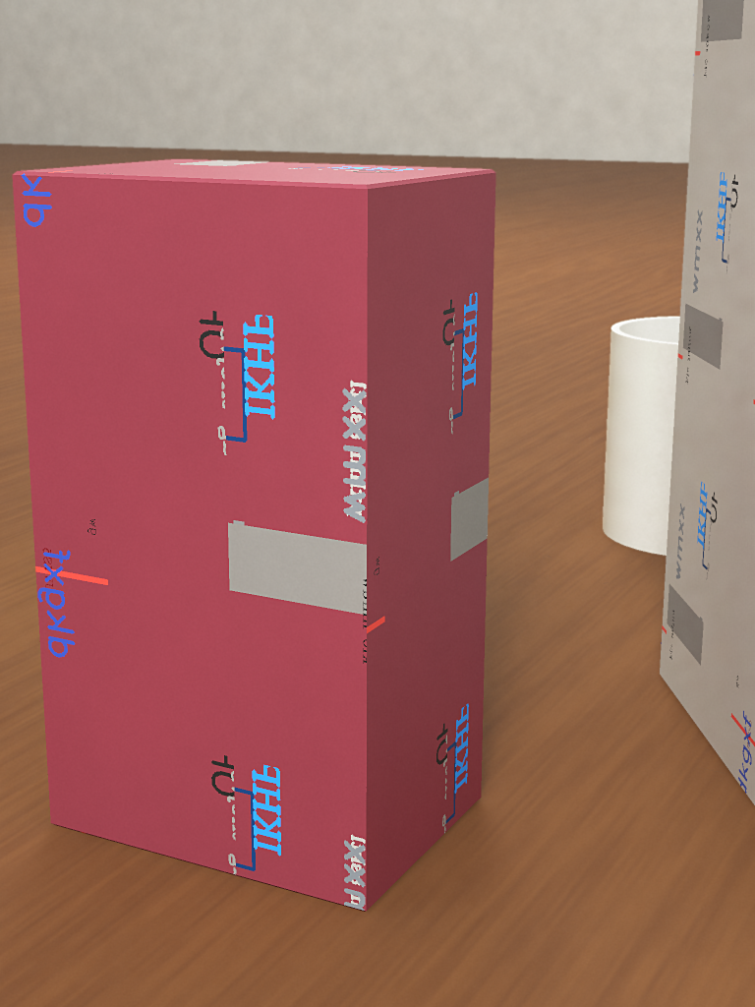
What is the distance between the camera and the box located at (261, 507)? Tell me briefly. I'd estimate 33.8 cm.
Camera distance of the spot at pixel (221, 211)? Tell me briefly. Roughly 32.5 cm.
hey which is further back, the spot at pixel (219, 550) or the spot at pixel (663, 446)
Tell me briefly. The spot at pixel (663, 446) is further.
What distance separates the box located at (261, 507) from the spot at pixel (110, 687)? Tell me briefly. It's about 6.8 cm.
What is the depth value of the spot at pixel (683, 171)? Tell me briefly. Estimated at 321.0 cm.
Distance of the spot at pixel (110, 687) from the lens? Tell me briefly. Roughly 37.1 cm.
